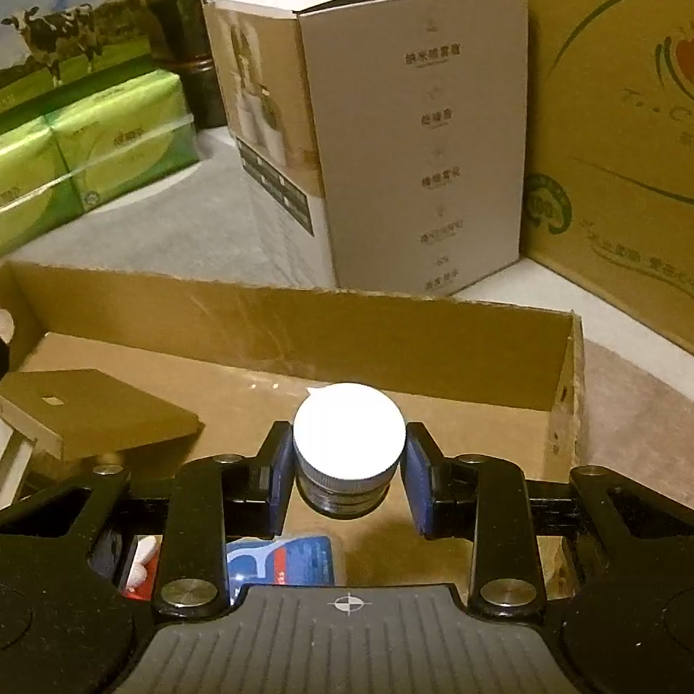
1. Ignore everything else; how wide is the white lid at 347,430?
2.6 centimeters.
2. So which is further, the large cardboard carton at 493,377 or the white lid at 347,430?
The large cardboard carton.
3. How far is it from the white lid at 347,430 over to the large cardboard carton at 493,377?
13.6 centimeters.
